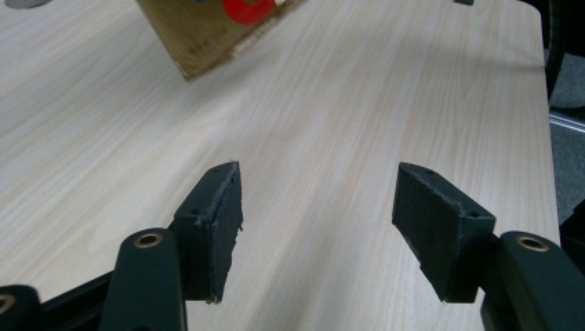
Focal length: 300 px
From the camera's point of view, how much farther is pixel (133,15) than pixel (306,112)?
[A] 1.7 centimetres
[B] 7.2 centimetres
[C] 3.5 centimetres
B
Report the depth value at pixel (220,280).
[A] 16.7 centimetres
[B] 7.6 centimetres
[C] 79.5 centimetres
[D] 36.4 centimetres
B
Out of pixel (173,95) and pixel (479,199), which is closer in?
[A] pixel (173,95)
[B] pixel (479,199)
B
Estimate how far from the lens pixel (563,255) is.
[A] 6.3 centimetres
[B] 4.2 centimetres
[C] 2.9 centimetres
A
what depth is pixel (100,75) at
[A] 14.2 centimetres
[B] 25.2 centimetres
B
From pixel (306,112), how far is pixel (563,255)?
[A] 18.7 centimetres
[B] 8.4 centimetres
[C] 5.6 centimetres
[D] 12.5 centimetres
A
